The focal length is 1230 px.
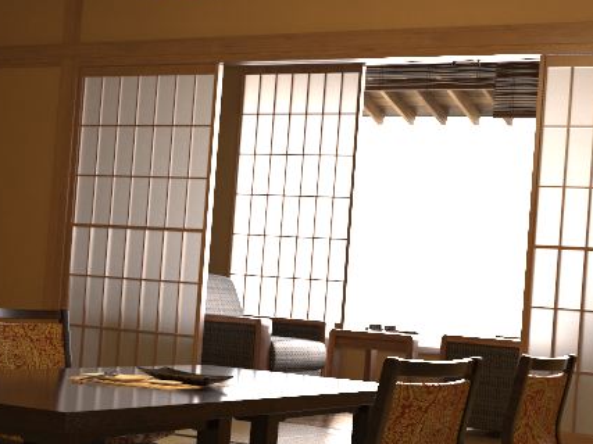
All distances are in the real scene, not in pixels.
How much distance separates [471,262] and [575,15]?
8688mm

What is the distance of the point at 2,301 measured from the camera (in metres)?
7.63

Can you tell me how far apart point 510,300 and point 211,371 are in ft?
31.7

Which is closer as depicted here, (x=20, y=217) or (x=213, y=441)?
(x=213, y=441)

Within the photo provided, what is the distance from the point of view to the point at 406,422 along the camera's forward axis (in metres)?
3.11

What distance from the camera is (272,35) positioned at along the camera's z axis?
677cm

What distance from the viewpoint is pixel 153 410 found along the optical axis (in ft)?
10.9

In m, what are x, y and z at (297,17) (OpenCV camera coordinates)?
(0.01, -1.10, 6.72)

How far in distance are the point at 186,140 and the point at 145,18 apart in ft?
11.5

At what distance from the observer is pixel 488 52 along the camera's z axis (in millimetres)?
6114

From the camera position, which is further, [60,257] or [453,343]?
[60,257]

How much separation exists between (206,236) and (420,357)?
187 centimetres

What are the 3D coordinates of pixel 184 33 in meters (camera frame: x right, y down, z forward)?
(-0.63, -1.06, 7.10)

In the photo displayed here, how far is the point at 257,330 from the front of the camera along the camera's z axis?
7086 mm

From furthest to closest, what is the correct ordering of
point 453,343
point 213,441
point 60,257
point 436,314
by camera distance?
point 436,314
point 60,257
point 453,343
point 213,441

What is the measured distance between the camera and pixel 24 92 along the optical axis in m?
7.68

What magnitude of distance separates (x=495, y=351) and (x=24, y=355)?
2.42m

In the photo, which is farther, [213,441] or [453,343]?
[453,343]

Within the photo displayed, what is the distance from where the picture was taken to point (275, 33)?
22.3 feet

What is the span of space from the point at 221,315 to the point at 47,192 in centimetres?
130

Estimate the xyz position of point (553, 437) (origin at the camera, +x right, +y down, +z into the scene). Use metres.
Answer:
(0.88, 0.74, 4.12)

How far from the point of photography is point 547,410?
3973 millimetres

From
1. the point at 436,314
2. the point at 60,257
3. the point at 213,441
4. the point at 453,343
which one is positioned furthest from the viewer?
the point at 436,314
